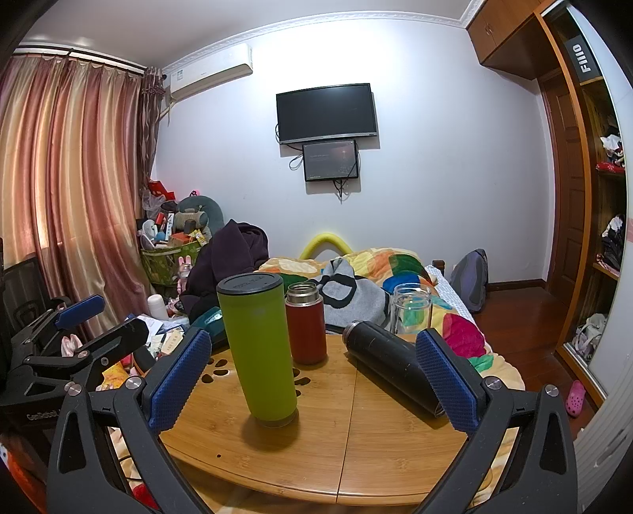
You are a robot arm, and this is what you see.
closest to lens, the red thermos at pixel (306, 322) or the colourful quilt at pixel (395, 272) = the red thermos
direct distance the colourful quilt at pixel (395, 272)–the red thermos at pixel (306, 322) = 0.698 m
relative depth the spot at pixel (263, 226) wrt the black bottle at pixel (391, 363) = 1.719 m
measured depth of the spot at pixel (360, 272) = 1.073 m
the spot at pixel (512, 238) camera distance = 1.591 m
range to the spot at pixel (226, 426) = 0.243 m
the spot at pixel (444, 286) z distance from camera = 1.030 m
